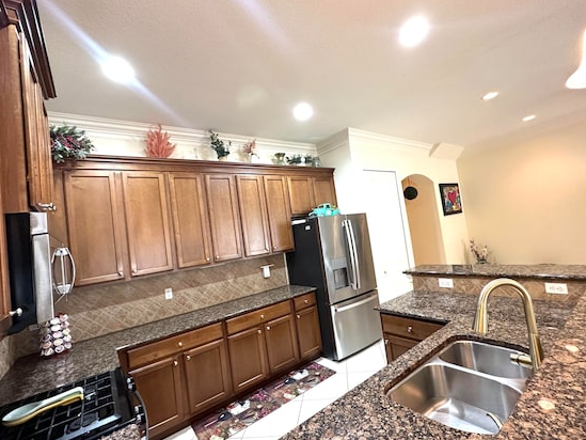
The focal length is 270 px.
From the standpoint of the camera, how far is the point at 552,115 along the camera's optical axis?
13.5 feet

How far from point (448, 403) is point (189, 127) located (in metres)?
3.20

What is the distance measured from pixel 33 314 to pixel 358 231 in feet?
9.82

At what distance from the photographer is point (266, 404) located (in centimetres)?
254

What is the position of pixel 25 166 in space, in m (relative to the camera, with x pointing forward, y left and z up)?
(1.09, 1.02, 0.21)

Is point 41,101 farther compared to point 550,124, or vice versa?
point 550,124

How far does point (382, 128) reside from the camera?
381 cm

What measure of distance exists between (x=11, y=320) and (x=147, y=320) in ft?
6.49

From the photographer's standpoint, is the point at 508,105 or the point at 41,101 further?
the point at 508,105

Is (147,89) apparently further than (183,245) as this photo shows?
No

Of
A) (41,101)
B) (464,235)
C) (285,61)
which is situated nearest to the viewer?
(41,101)

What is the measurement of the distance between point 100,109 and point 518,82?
4201 millimetres

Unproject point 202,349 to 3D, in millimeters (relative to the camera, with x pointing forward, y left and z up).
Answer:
(2465, 798, -1148)

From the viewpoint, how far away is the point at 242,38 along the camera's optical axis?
1.80 m

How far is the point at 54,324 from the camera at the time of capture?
206 centimetres

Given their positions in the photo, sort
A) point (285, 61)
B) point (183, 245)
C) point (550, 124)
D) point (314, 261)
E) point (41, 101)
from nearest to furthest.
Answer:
point (41, 101)
point (285, 61)
point (183, 245)
point (314, 261)
point (550, 124)

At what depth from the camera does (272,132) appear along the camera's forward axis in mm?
3522

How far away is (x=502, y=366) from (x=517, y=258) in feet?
16.8

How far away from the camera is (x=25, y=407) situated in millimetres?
1311

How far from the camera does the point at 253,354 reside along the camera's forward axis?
2771 millimetres

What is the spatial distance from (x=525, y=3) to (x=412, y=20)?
2.52ft

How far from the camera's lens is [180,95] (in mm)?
2402

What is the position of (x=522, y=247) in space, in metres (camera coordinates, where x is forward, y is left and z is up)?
(4.94, -4.28, -0.51)
